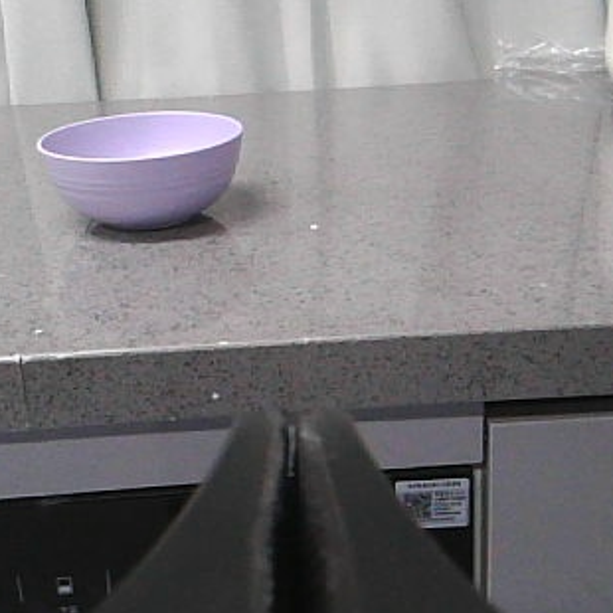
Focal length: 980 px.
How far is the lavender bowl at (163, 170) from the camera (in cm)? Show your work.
Actual size ~ 11.5 cm
Edge pixels: (48, 170), (234, 170)
Size in pixels = 234 - 48 = 186 px
Depth = focal length * actual size / size in pixels = 980 * 11.5 / 186 = 60.6 cm
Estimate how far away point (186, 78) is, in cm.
107.5
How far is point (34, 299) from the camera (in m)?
0.534
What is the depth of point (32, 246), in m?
0.619
